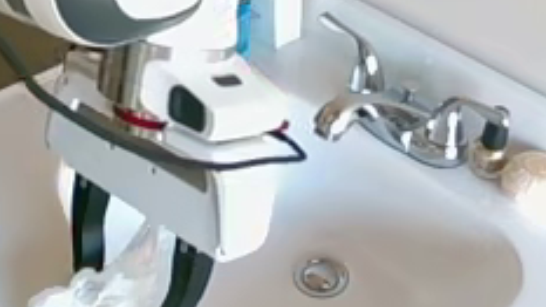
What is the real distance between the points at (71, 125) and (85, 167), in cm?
3.3
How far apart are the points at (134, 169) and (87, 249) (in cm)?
9.5
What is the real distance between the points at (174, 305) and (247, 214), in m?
0.10
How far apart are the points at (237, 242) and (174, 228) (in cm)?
5.2
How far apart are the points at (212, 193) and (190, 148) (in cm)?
3.1
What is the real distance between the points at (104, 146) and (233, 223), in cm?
13.0
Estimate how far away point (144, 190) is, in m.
0.61
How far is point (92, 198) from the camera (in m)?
0.66
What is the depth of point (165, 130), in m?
0.58
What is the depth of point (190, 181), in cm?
58.3
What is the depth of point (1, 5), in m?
0.52
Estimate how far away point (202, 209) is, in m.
0.58
